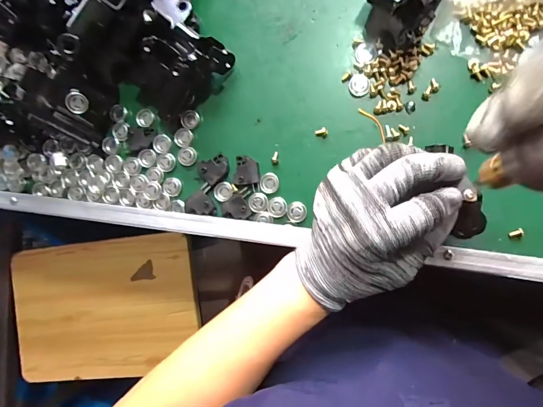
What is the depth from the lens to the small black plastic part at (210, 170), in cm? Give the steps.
Edges: (198, 173), (228, 162)
Real size across the line of sight ~ 3.1 cm
Size in pixels = sqrt((228 - 198)**2 + (173 - 162)**2) = 32 px
Focal length ~ 350 px
Depth = focal length * real size / size in pixels = 350 * 3.1 / 32 = 33.9 cm
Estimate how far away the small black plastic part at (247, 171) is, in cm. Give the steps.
Edges: (241, 155), (241, 189)
Real size across the line of sight ~ 3.1 cm
Size in pixels = 189 - 155 = 34 px
Depth = focal length * real size / size in pixels = 350 * 3.1 / 34 = 31.9 cm
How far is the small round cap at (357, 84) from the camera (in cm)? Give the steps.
Edges: (359, 73), (359, 97)
Real size across the line of sight ~ 2.2 cm
Size in pixels = 97 - 73 = 24 px
Depth = focal length * real size / size in pixels = 350 * 2.2 / 24 = 32.1 cm
